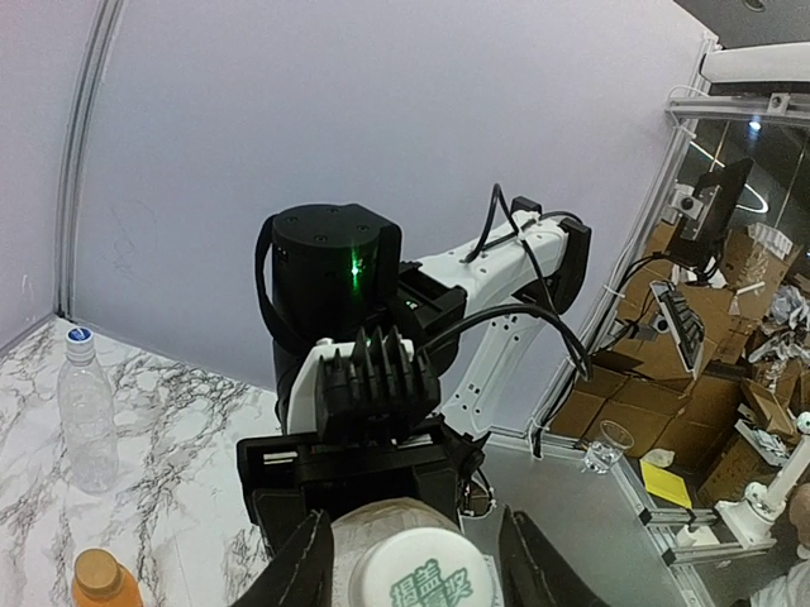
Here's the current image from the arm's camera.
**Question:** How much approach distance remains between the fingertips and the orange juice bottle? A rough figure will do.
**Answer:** 2 in

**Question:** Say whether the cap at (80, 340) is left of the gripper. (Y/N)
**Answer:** Y

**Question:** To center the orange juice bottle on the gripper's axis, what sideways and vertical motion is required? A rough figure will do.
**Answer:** Left 9 in; down 8 in

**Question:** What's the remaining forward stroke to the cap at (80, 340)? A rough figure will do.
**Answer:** 9 in

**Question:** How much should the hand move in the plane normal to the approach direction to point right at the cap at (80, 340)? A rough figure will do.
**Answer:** Left 13 in; down 3 in

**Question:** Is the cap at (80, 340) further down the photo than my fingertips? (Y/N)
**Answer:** N

